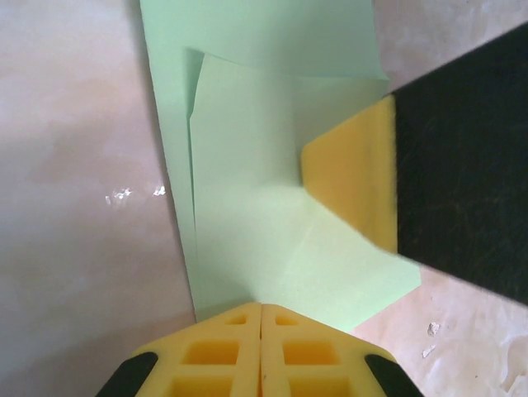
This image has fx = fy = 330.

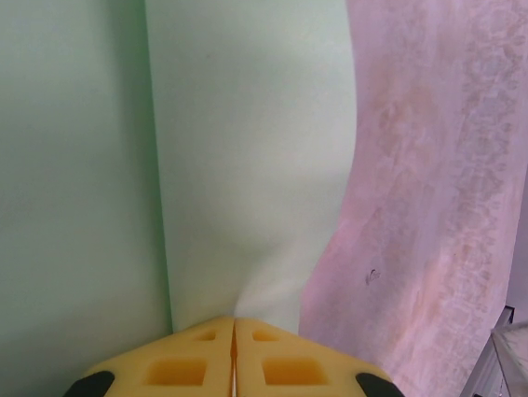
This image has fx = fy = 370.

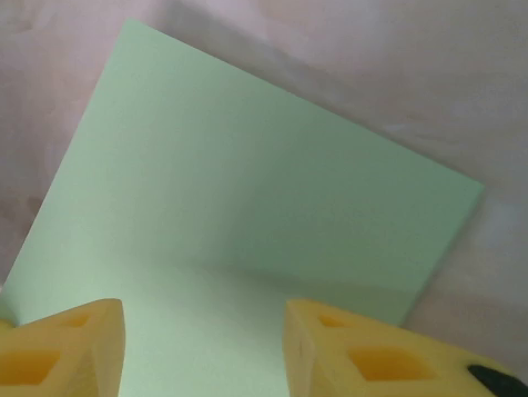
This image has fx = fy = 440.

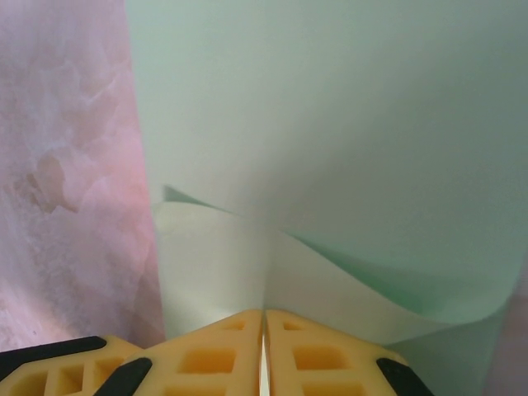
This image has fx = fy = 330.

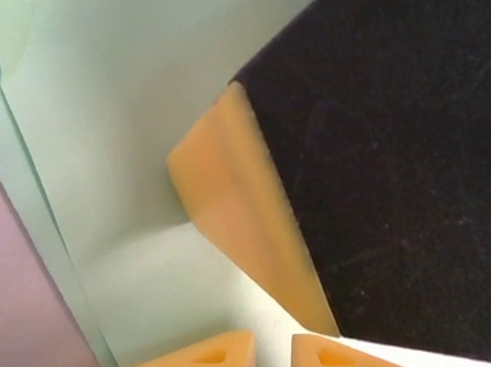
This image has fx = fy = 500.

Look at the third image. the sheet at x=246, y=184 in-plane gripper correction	Right 1.1 centimetres, then up 1.6 centimetres.
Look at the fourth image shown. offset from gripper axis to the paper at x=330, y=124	Right 1.3 centimetres, then up 5.7 centimetres.
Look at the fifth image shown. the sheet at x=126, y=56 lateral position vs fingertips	Left 2.7 centimetres.
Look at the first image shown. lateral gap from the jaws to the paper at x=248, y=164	Left 0.4 centimetres.
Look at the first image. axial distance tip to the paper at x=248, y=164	2.2 centimetres.
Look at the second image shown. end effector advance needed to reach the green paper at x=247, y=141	1.8 centimetres.
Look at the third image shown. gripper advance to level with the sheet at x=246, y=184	3.1 centimetres.
